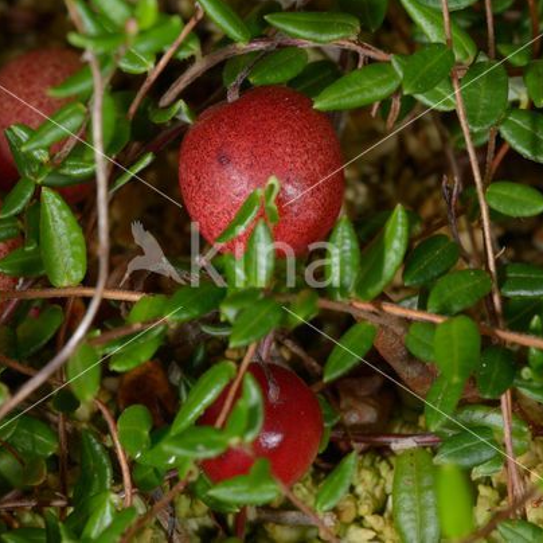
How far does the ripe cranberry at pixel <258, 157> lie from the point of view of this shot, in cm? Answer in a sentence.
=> The ripe cranberry at pixel <258, 157> appears at a camera distance of 11.3 cm.
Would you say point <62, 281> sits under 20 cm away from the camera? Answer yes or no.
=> Yes
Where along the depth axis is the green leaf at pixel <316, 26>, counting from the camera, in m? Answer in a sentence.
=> The green leaf at pixel <316, 26> has a depth from the camera of 0.115 m.
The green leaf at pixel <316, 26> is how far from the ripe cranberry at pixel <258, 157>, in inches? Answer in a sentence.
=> The ripe cranberry at pixel <258, 157> and the green leaf at pixel <316, 26> sit about 0.4 in from each other.
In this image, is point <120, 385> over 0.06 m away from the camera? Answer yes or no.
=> Yes
